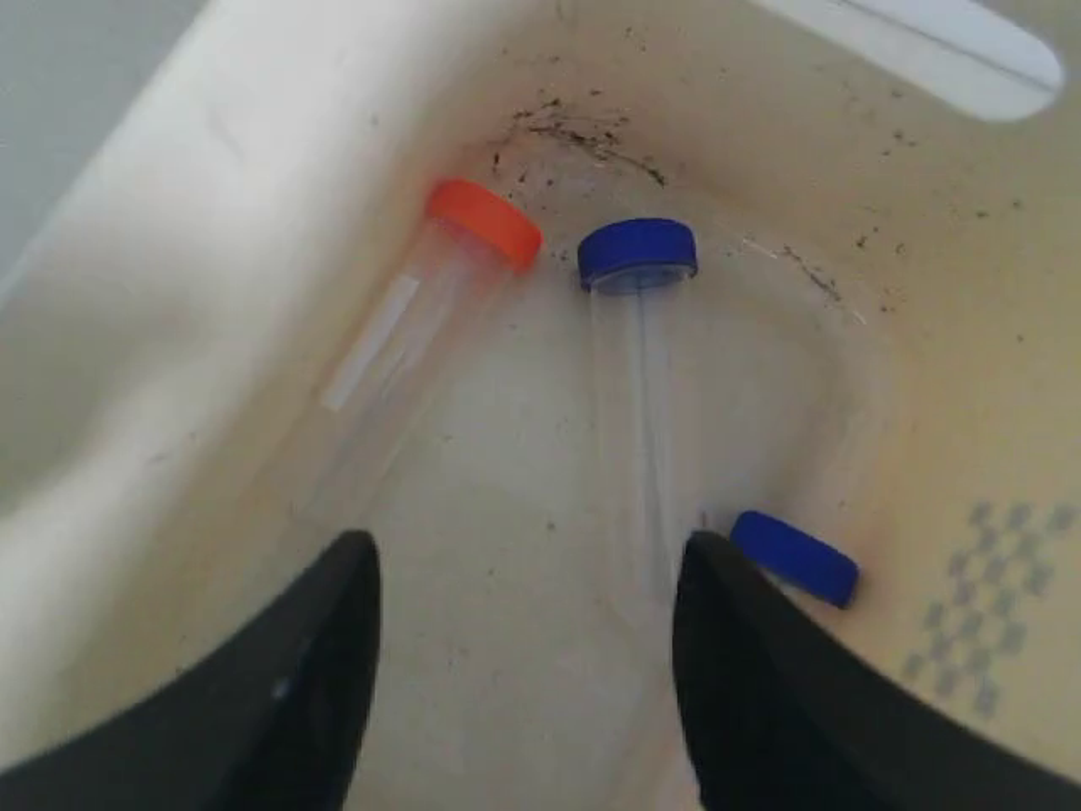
Q1. If the orange cap at 463,203 were pushed straight away from the blue cap at 654,249, which way would it move from the camera's view, right or left?
A1. Left

Q2. If motion from the orange cap at 463,203's position to the blue cap at 654,249's position continued one more equal step, would it end up to the right or left of the blue cap at 654,249?
A2. Right

